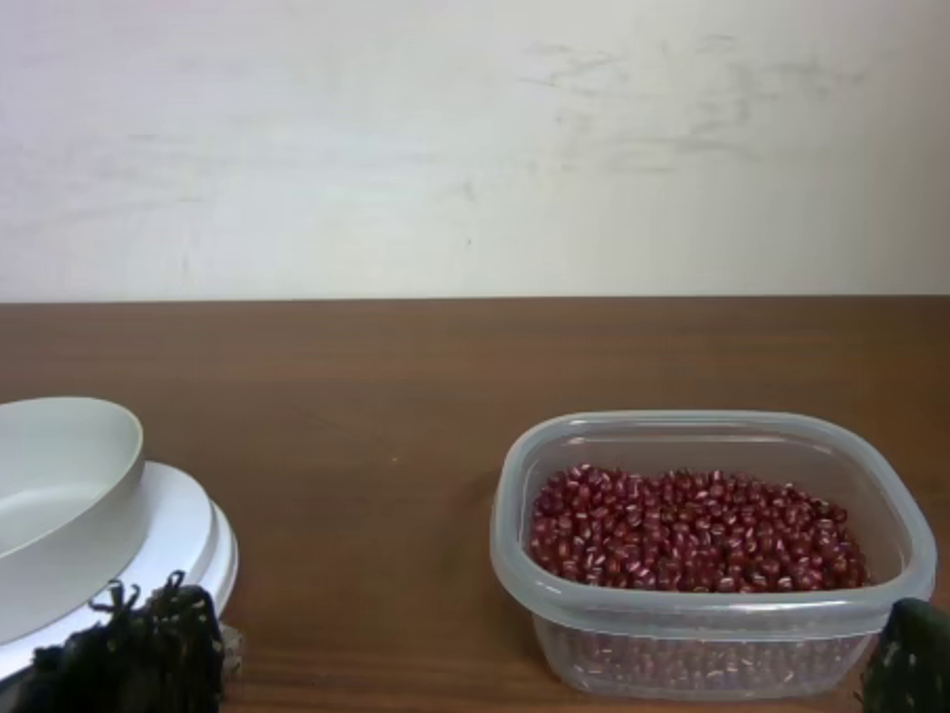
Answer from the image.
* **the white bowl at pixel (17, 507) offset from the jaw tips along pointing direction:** 189 millimeters
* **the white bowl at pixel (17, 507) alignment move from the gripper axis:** Left: 253 millimeters, down: 116 millimeters
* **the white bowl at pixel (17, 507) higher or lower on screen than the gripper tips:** Higher
